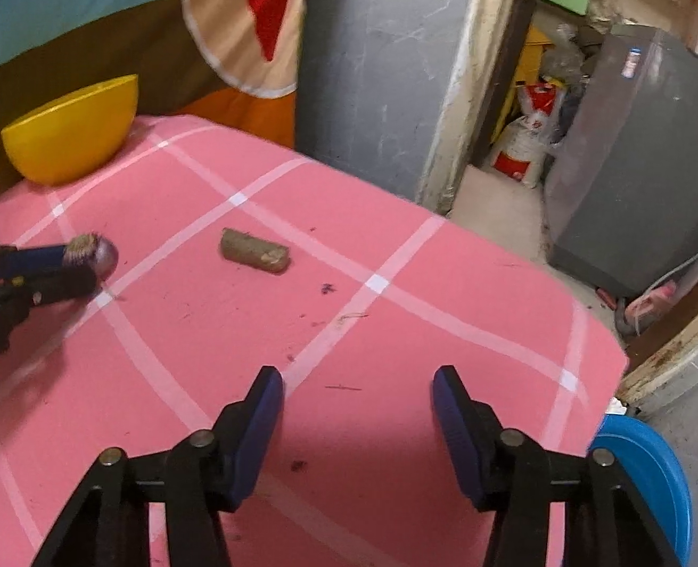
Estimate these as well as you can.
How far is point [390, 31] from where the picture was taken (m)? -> 0.419m
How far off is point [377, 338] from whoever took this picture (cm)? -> 14.2cm
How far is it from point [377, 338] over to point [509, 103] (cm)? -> 138.7cm
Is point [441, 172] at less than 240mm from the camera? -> Nope
